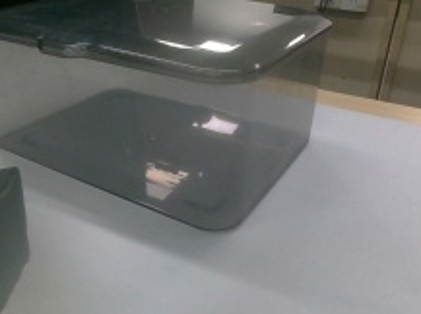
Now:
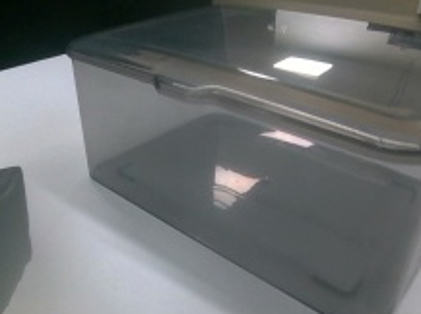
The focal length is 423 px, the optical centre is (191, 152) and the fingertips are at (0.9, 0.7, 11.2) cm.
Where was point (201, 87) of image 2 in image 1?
[75, 44]
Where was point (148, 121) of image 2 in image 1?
[46, 87]
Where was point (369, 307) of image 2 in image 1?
[227, 215]
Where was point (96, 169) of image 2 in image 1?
[1, 138]
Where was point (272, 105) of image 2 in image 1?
[133, 54]
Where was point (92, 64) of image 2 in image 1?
out of view
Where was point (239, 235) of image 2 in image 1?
[131, 179]
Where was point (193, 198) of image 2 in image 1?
[92, 154]
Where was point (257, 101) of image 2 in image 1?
[121, 52]
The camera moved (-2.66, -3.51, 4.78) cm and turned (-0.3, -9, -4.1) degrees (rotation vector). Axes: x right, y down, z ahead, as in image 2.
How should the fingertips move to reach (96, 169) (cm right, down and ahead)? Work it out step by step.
Match in image 1: (1, 138)
Lens distortion: small
Without the rotation = (1, 138) rotated by (0.3, 9, 4.1) degrees = (78, 126)
Parallax in y = 126 - 169 = -43 px
Pixels from centre = 126 - 152 = -26 px
Depth = (focal length · move down - pixels from centre · move ahead) / parallax = (423 · (-3.51) - (-26) · 4.78) / (-43) = (-1484.73 - (-124.28)) / (-43) = -1360.45 / (-43) = 31.6 cm
Right of the camera = (x - centre x) · depth / focal length = (96 - 191) · 31.6 / 423 = -7.1 cm
Down from the camera = (y - centre y) · depth / focal length = (169 - 152) · 31.6 / 423 = 1.3 cm
Offset = (right, down, depth) - fingertips = (-7.1, 1.3, 31.6) - (0.9, 0.7, 11.2) = (-8.0, 0.6, 20.4) cm
Between the fingers? no
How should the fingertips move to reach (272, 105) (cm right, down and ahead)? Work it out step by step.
Match in image 1: (133, 54)
Lens distortion: small
Without the rotation = (133, 54) rotated by (0.3, 9, 4.1) degrees = (207, 51)
Parallax in x = 207 - 272 = -65 px
Pixels from centre = 207 - 191 = 16 px
Depth = (focal length · move right - pixels from centre · move ahead) / parallax = (423 · (-2.66) - 16 · 4.78) / (-65) = (-1125.18 - 76.48) / (-65) = -1201.66 / (-65) = 18.5 cm
Right of the camera = (x - centre x) · depth / focal length = (272 - 191) · 18.5 / 423 = 3.5 cm
Down from the camera = (y - centre y) · depth / focal length = (105 - 152) · 18.5 / 423 = -2.1 cm
Offset = (right, down, depth) - fingertips = (3.5, -2.1, 18.5) - (0.9, 0.7, 11.2) = (2.6, -2.8, 7.3) cm
Between the fingers? no
